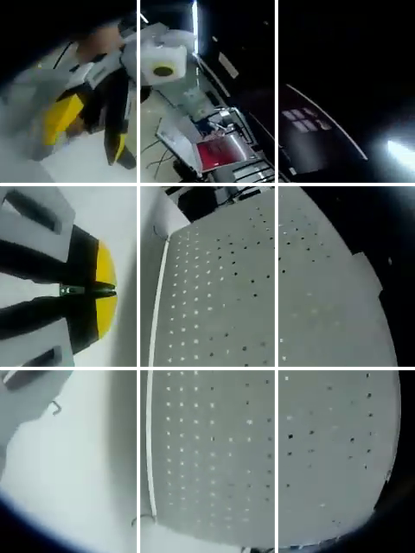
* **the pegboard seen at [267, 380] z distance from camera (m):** 0.197
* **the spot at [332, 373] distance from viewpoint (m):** 0.158
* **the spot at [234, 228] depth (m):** 0.373
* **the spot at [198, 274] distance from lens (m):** 0.357
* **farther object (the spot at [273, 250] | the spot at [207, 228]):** spot at [207, 228]
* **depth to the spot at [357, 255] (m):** 2.202
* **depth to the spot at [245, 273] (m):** 0.299
